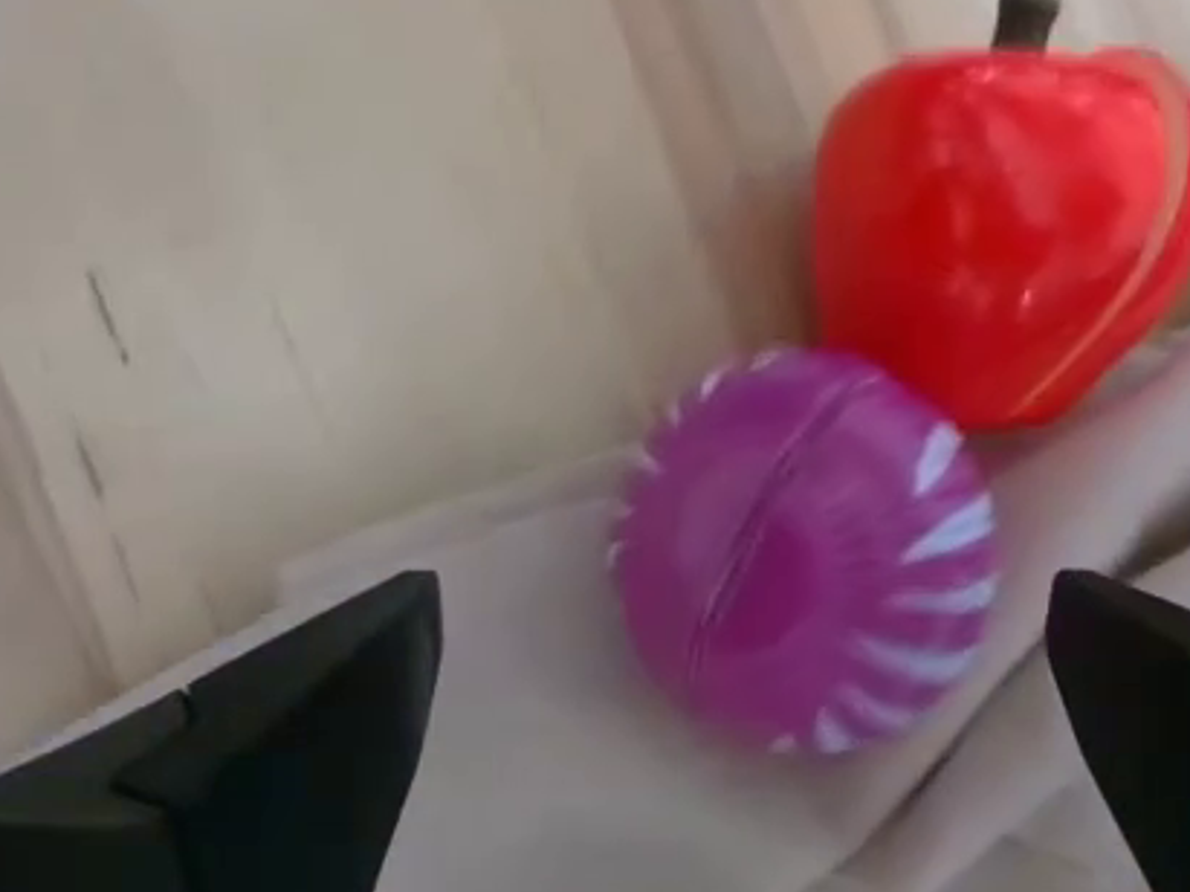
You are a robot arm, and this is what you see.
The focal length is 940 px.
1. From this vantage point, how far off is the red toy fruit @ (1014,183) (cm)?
12.8 cm.
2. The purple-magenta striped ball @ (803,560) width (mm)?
54 mm.
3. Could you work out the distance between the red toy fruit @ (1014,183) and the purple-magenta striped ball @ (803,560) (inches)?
2.3 in.
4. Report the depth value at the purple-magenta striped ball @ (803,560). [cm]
11.8 cm.
